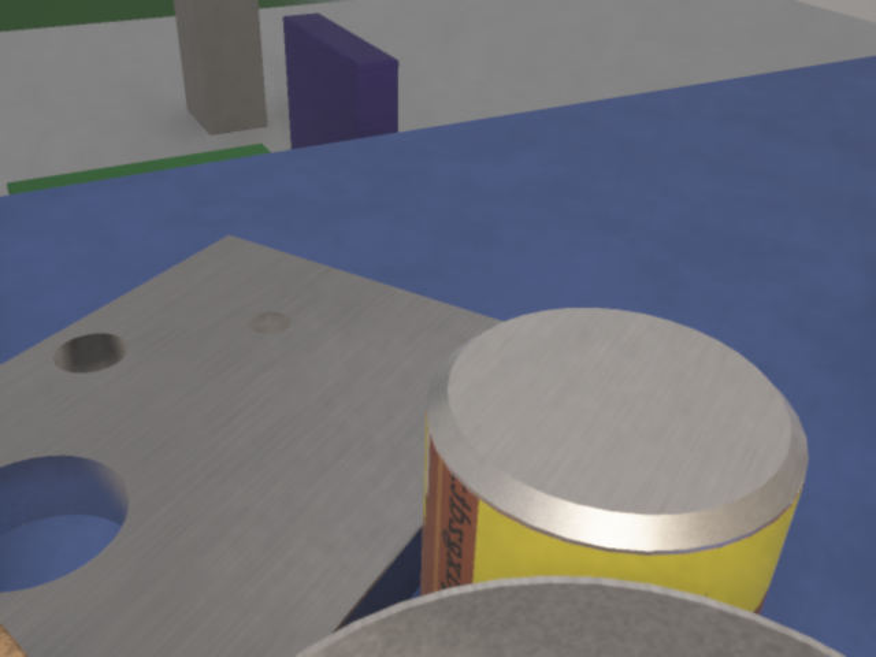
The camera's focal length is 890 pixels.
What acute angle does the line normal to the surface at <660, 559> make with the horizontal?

2°.

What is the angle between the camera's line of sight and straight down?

57°.

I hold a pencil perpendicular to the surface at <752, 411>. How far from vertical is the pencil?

0°.

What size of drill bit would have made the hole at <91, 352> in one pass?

26 mm.

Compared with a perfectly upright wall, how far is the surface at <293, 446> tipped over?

90°.

